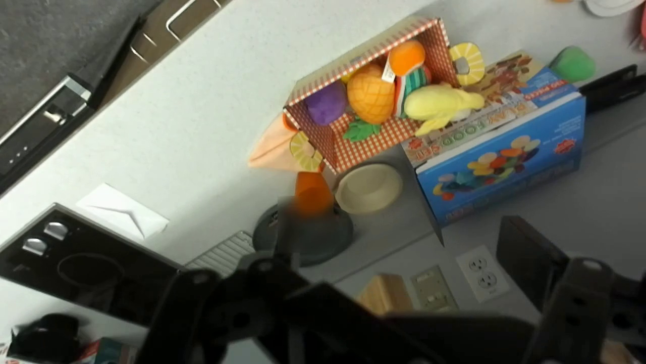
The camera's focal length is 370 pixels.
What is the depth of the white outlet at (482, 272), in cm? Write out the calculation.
Actual span ~ 10.4 cm
Edges: (471, 251), (495, 297)
Apparent span = sqrt((495 - 471)**2 + (297 - 251)**2) = 52 px
Distance from the camera = focal length * actual span / apparent span = 370 * 10.4 / 52 = 74.0 cm
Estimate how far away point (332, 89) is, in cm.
62.4
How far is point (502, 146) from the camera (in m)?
0.616
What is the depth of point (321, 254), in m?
0.981
